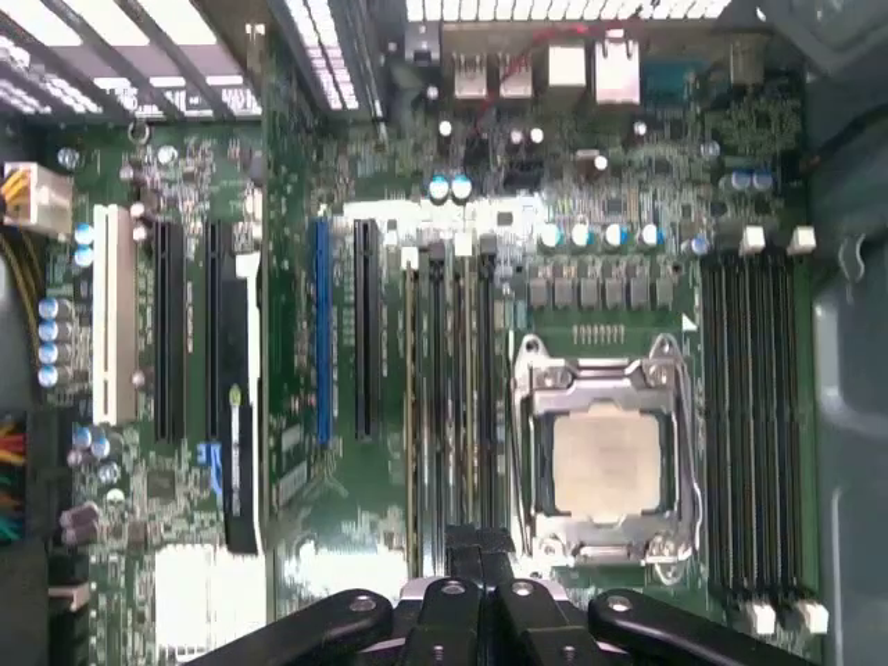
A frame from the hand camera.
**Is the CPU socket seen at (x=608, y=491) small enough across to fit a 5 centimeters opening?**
no

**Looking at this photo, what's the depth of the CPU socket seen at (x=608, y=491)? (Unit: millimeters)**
220 millimeters

